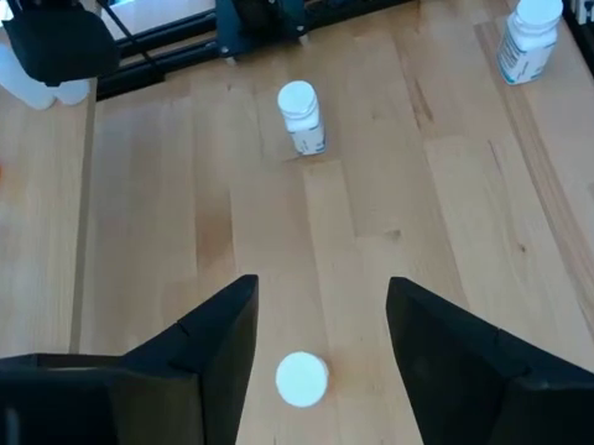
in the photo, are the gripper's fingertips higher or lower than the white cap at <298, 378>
higher
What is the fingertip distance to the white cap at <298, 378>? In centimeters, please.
approximately 25.9 centimeters
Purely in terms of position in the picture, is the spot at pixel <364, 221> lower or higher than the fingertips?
higher
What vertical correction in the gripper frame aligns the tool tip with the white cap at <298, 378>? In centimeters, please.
18.5 centimeters down
